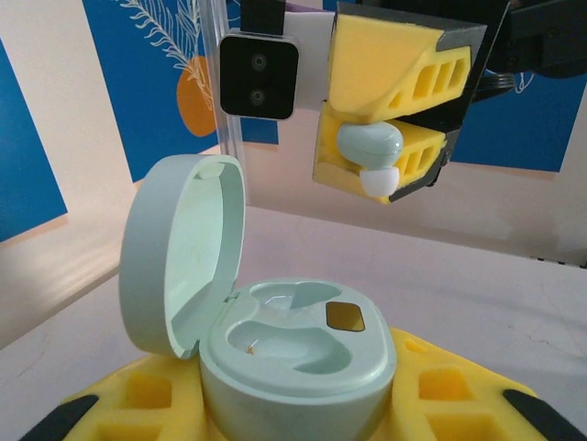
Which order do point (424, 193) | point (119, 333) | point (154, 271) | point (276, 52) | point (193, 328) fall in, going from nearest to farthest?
point (154, 271) < point (193, 328) < point (276, 52) < point (119, 333) < point (424, 193)

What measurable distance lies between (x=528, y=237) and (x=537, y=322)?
0.239m

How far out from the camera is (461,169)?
65.3 cm

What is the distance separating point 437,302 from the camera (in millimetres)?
509

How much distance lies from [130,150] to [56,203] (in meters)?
0.155

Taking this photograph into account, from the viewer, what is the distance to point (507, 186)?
62.9 cm

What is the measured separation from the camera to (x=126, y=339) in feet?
1.569

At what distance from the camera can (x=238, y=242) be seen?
4.24 inches

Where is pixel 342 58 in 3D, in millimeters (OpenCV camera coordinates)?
(15, -51, 114)

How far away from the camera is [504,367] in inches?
16.02

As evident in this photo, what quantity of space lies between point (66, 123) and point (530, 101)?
2.326ft

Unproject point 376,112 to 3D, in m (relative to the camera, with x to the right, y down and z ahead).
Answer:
(0.025, -0.032, 0.108)

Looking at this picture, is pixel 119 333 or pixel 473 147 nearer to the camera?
pixel 119 333

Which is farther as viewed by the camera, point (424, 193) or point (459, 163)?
point (424, 193)

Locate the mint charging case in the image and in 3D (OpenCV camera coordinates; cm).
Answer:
[299, 354], at (0.1, 2.6, 7.1)

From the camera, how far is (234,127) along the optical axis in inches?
32.58

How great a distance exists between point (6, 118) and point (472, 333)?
654mm

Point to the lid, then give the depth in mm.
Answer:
(183, 247), 82 mm

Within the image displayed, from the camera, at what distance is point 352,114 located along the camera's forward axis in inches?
4.29
